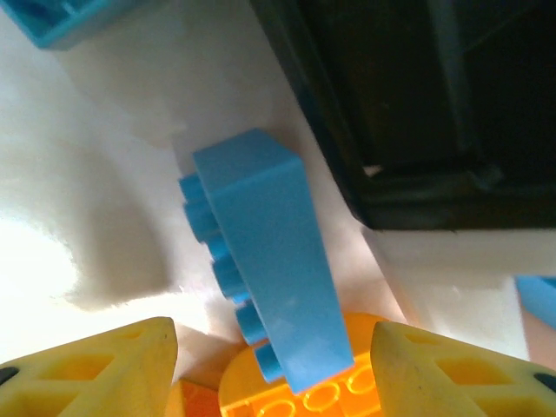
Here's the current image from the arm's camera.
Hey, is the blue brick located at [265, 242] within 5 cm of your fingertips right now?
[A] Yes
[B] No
A
